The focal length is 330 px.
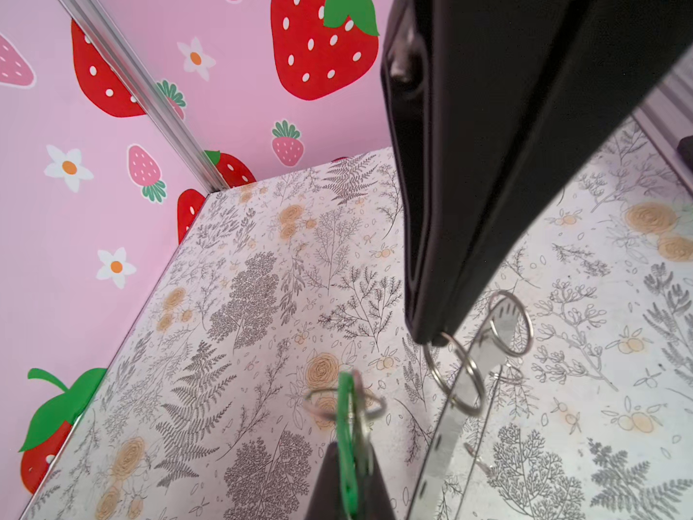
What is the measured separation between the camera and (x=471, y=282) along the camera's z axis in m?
0.075

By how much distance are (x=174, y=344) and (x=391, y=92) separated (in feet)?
1.508

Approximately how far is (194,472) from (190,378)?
4.23 inches

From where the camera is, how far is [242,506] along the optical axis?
28.4 centimetres

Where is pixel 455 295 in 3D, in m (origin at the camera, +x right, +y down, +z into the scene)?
(0.026, 0.008, 0.077)

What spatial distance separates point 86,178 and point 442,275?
621 mm

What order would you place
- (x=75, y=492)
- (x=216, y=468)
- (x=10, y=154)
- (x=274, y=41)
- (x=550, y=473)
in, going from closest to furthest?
(x=550, y=473) < (x=216, y=468) < (x=75, y=492) < (x=10, y=154) < (x=274, y=41)

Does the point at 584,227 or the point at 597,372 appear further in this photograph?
the point at 584,227

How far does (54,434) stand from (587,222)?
0.689 metres

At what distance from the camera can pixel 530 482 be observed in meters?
0.224

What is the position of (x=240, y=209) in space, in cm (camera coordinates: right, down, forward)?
(-19.8, -8.7, 61.6)

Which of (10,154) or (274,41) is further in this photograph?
(274,41)

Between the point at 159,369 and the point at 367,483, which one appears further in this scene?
the point at 159,369

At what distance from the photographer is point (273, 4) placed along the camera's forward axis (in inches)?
19.78

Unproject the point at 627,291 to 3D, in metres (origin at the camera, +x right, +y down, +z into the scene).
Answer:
(0.247, 0.026, 0.281)

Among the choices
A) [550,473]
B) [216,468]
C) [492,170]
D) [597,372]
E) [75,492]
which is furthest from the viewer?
[75,492]

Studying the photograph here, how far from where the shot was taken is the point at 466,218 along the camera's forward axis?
0.221ft

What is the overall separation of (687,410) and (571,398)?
6.8 cm

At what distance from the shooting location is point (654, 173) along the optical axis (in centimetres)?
34.5

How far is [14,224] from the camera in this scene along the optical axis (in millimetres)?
425

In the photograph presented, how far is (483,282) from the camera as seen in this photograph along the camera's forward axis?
75 millimetres

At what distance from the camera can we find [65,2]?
1.697 feet

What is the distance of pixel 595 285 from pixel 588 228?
0.221ft
